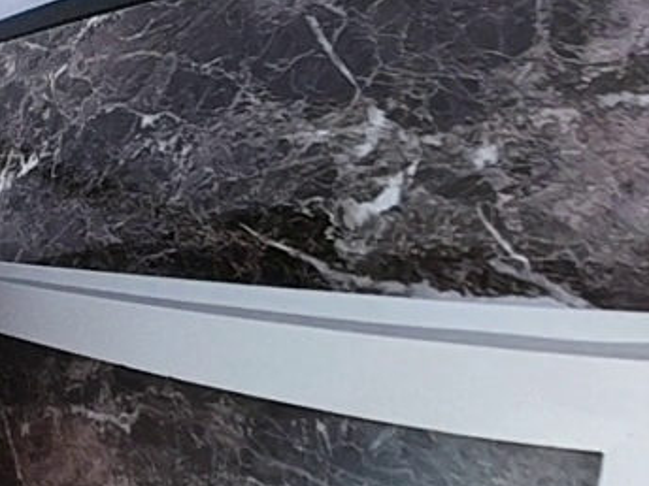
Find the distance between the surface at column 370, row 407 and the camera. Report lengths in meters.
0.204 meters.
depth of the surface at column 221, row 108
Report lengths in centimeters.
26.5 centimeters.
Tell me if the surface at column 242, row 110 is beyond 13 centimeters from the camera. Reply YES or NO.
YES.
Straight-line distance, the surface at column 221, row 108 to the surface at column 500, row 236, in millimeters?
132 millimeters.
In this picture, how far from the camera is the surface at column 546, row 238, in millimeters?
187 millimeters.
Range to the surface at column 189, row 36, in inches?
11.3 inches.
